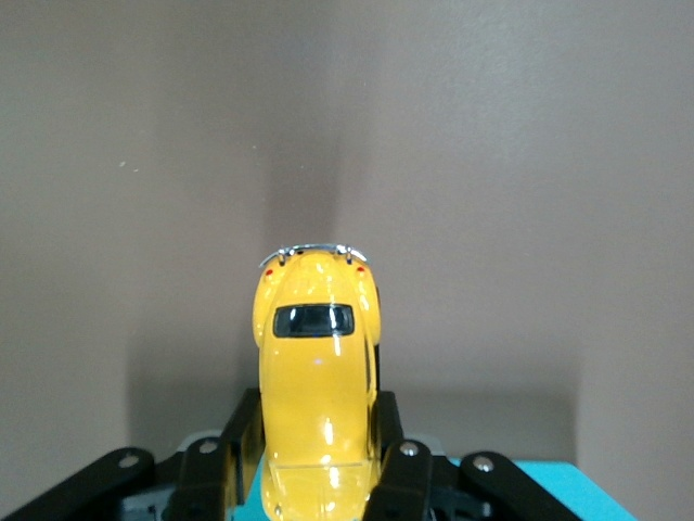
Q1. How much distance separates the camera from the spot at pixel 405,17?
A) 161 millimeters
B) 91 millimeters
C) 284 millimeters
D) 52 millimeters
A1. C

Q2. Please tell me the depth of the spot at pixel 259,300 as seen from the camera.
A) 150 millimeters
B) 325 millimeters
C) 70 millimeters
D) 703 millimeters
A2. A

Q3. Is the spot at pixel 612,48 less than 700 millimeters out from the lens?
A) Yes
B) No
A3. A

